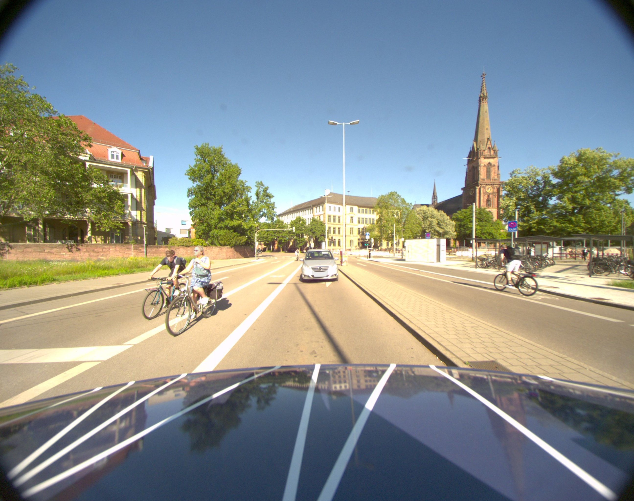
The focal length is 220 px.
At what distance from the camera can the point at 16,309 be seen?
22.8 ft

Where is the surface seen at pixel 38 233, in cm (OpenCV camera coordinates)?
(-3707, -256, 2946)

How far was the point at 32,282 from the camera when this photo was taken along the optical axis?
9897 mm

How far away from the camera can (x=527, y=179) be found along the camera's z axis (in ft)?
171

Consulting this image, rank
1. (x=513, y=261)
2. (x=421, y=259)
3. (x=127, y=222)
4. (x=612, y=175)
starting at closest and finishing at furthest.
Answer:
(x=513, y=261) → (x=421, y=259) → (x=127, y=222) → (x=612, y=175)

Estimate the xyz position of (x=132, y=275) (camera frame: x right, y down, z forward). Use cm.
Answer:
(-1230, 147, 1476)

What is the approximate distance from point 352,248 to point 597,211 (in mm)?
52870

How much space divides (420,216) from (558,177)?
31.8 metres

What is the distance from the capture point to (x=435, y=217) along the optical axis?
75.4 metres

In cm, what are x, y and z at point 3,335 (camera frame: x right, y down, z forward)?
(-697, 181, 492)

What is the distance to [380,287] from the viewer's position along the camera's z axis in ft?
28.9

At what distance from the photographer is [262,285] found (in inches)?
427

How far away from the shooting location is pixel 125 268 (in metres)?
16.4

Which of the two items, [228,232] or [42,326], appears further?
[228,232]

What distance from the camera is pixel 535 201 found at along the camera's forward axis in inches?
1881

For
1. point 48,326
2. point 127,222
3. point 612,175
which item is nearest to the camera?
point 48,326

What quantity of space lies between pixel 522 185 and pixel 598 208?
598 inches

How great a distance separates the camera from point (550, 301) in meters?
6.63

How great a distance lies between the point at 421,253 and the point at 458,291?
19.4 m

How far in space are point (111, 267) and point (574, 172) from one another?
222ft

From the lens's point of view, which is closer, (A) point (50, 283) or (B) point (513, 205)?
(A) point (50, 283)

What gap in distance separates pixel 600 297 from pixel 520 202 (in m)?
61.2

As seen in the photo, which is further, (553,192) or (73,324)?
(553,192)
